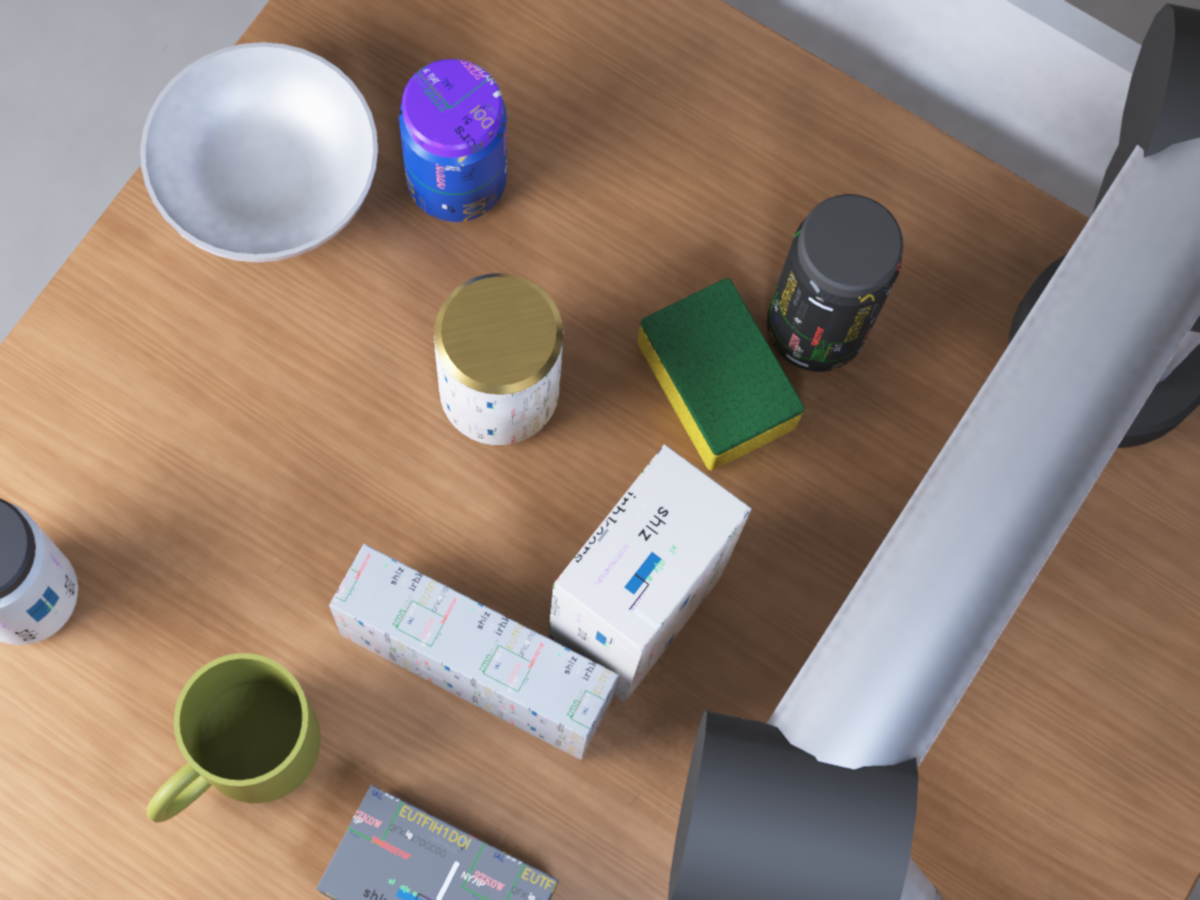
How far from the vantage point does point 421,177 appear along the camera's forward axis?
125.9 cm

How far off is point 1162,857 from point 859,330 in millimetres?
360

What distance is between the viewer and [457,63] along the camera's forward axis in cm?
122.5

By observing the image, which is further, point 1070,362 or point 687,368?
point 687,368

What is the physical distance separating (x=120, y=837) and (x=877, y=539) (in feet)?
1.59

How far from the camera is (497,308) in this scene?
118.3 cm

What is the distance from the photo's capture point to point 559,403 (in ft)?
4.21

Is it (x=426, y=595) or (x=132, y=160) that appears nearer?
(x=426, y=595)

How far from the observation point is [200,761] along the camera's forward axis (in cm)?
119.3

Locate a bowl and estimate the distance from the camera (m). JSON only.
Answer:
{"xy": [259, 152], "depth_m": 1.319}

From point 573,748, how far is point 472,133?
1.196 ft

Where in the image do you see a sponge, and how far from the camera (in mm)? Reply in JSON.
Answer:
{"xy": [719, 373], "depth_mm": 1252}

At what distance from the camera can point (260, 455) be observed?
1266 millimetres

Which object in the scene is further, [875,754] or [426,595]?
[426,595]

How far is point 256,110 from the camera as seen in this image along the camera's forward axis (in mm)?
1323

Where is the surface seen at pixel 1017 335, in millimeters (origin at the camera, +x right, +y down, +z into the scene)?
(216, -59, 1068)

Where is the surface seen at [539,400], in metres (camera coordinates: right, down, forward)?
(-0.036, -0.029, 1.213)

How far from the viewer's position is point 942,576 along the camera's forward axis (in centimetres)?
100.7

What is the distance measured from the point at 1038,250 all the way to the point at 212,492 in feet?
1.79
